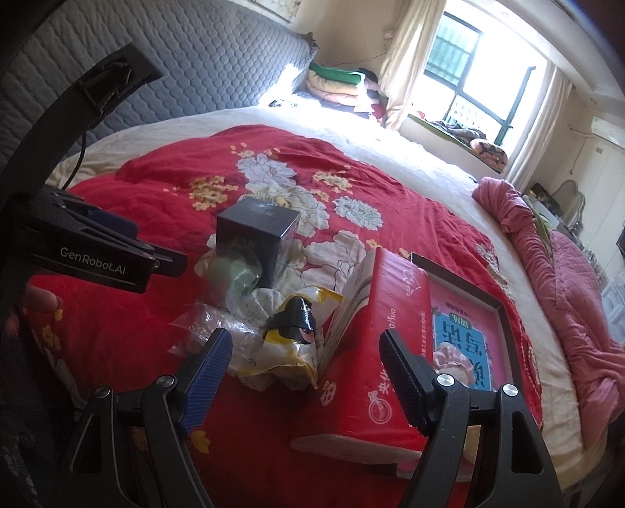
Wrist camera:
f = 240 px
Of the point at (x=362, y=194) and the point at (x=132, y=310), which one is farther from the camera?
point at (x=362, y=194)

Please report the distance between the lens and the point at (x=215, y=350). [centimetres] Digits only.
9.5

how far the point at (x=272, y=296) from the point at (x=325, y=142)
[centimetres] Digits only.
55.8

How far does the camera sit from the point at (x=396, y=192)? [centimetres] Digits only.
59.4

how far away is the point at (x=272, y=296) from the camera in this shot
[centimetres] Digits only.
25.2

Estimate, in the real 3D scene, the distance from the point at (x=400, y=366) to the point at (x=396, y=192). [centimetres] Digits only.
59.5

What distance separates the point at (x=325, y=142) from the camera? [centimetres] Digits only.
63.6

